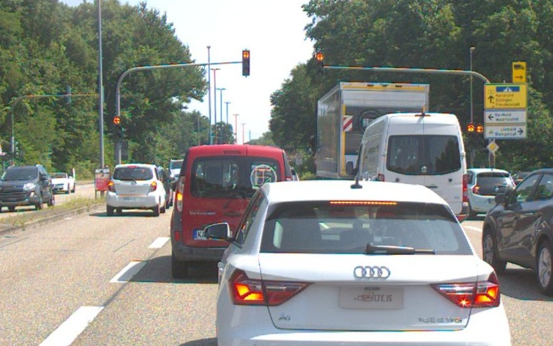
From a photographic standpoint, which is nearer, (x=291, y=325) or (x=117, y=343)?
(x=291, y=325)

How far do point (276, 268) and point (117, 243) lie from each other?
50.4 ft

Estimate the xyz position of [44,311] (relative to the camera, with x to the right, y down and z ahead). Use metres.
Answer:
(-2.44, 1.38, 10.96)

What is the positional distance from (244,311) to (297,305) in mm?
310

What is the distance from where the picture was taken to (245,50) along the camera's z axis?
48.5 metres

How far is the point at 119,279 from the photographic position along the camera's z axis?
45.7 feet

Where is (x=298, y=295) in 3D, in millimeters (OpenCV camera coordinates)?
(124, 649, 5792)

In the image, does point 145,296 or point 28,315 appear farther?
point 145,296

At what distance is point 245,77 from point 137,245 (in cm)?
2966

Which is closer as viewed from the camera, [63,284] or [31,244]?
[63,284]

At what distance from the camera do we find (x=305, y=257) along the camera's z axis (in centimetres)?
576

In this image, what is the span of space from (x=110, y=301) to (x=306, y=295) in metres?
6.43

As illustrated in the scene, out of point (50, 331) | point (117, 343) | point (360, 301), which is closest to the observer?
point (360, 301)

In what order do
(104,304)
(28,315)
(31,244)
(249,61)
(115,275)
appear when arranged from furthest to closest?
(249,61)
(31,244)
(115,275)
(104,304)
(28,315)

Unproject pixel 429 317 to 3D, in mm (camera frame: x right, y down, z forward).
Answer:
(837, 756, 5738)

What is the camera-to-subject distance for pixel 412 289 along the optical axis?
575cm

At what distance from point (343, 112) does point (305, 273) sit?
79.8 feet

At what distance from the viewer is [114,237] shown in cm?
2238

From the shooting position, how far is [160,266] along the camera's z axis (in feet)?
52.5

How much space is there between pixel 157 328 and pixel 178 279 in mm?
4215

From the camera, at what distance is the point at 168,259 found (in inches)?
676

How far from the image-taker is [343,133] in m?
30.2

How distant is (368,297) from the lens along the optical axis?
5806mm
